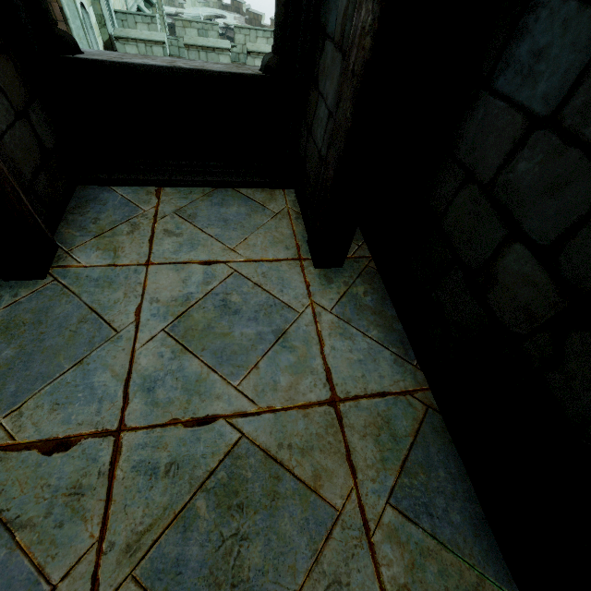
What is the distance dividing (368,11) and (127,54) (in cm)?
230

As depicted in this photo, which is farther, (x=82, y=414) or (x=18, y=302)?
(x=18, y=302)

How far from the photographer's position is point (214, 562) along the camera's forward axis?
131cm

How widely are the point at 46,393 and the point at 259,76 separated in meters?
2.69

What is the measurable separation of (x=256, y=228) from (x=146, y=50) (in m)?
15.8

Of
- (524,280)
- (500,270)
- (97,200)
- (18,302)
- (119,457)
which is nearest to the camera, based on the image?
(524,280)

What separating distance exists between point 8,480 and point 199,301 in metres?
1.29

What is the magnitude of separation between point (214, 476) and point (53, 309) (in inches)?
59.4

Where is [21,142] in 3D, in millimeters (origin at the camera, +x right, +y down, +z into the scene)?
(-1871, -1044, 2020)

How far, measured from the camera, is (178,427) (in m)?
1.62

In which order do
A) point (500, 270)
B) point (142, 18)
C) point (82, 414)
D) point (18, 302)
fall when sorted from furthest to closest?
point (142, 18) → point (18, 302) → point (82, 414) → point (500, 270)

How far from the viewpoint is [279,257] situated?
2.50 m

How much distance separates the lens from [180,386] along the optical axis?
175 cm

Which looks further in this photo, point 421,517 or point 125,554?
point 421,517

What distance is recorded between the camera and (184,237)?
2496 millimetres

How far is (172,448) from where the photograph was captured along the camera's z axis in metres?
1.56

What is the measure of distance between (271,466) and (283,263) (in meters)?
1.48

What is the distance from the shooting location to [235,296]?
86.5 inches

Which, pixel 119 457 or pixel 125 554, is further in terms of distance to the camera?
pixel 119 457

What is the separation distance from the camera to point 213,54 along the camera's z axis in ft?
44.3

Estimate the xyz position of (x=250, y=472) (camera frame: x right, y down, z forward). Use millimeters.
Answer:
(-233, 919, 1536)

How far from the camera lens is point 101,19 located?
40.2 feet

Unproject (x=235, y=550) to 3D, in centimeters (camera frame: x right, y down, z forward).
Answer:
(-27, 116, 134)
